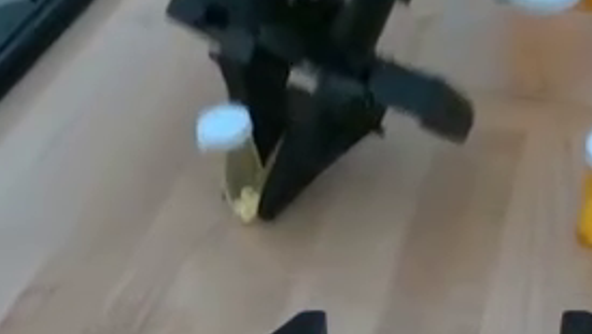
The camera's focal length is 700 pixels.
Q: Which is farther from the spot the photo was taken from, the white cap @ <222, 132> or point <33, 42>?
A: point <33, 42>
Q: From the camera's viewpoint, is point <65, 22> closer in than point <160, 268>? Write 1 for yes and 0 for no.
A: 0
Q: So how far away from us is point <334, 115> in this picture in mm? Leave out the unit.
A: 345
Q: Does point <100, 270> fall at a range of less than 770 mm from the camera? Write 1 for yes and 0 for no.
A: 1
